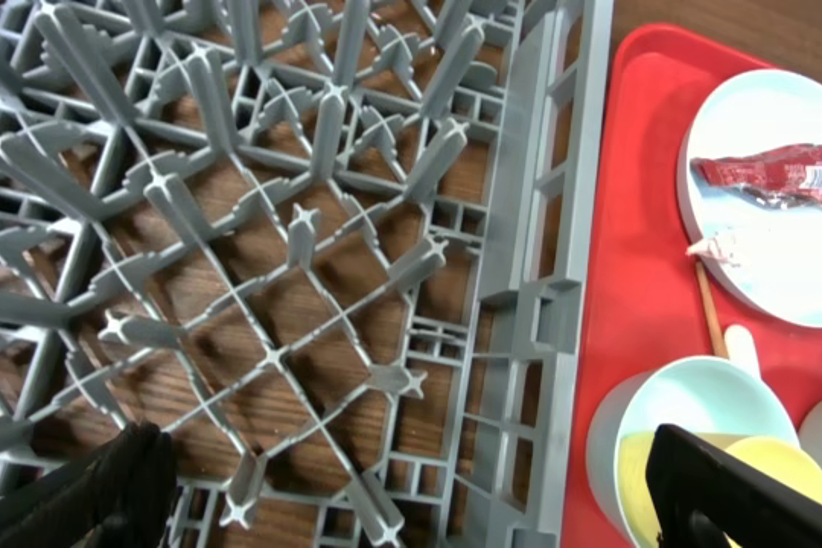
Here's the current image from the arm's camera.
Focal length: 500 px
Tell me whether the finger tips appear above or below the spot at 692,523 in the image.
above

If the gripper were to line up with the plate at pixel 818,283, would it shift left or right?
right

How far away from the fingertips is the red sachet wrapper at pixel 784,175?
37.2 cm

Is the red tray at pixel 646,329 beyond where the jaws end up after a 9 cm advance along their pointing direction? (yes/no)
yes

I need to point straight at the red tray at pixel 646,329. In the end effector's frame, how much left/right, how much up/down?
15.0 cm to the right, then 9.7 cm down

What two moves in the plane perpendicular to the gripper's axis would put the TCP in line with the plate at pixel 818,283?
29.0 cm to the right, then 8.6 cm down

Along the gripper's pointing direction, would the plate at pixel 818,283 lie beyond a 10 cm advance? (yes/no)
yes

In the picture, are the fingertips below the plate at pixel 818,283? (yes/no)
yes

